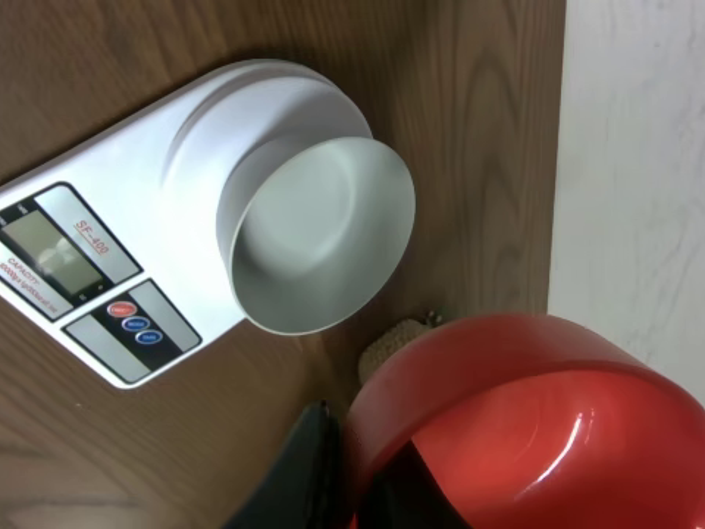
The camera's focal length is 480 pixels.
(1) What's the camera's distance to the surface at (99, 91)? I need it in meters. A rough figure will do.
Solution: Around 0.23 m
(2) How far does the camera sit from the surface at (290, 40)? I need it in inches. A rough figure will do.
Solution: Around 11 in
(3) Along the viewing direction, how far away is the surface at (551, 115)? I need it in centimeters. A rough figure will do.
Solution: Around 48 cm
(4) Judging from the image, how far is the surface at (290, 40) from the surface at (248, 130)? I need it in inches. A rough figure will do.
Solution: Around 3 in
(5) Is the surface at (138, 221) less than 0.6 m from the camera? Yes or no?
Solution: Yes
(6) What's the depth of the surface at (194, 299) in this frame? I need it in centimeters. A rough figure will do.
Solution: Around 30 cm
